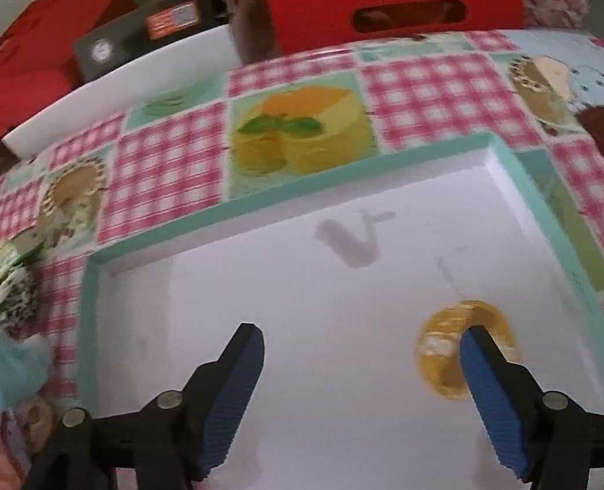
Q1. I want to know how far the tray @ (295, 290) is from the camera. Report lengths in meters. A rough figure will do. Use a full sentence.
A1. The photo places the tray @ (295, 290) at a depth of 0.21 m.

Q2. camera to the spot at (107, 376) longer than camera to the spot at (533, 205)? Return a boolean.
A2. True

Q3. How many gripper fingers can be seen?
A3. Two fingers

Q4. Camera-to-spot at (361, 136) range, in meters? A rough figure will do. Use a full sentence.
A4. From the lens, the spot at (361, 136) is about 0.26 m away.

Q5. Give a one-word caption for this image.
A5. Tray

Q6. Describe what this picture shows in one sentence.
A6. A gripper with two dark, blue-padded fingers reaches over a white tray with a pale green rim, which holds a round yellowish object and sits on a pink checked tablecloth with food pictures.

